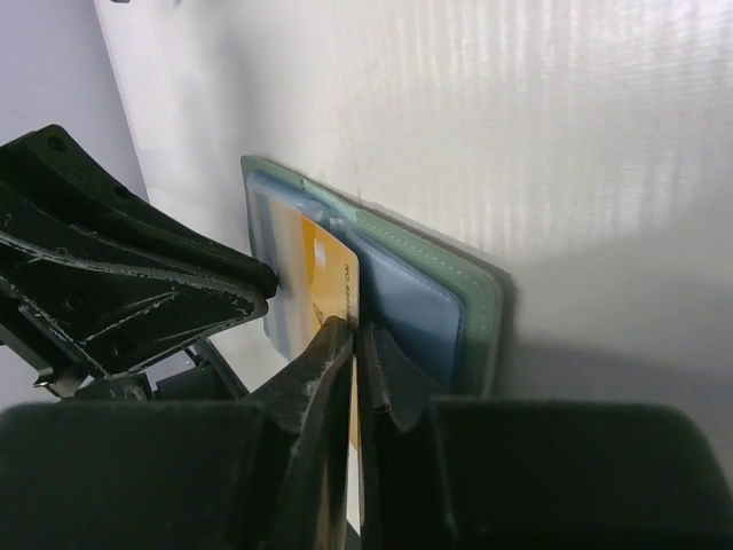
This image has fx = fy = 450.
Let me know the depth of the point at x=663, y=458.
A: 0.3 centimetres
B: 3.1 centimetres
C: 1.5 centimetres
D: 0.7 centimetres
B
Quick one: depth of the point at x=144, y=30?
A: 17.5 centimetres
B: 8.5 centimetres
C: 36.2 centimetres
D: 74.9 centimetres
C
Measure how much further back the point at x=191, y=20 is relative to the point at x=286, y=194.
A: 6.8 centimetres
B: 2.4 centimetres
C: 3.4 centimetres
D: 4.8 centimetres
A
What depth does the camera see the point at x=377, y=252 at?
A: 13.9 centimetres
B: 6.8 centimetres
A
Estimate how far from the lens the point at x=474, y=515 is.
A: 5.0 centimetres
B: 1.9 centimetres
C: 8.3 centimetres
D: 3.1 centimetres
D
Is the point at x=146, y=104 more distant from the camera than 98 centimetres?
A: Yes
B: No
B
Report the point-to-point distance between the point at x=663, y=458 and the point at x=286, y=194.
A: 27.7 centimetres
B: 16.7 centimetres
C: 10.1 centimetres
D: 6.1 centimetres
B
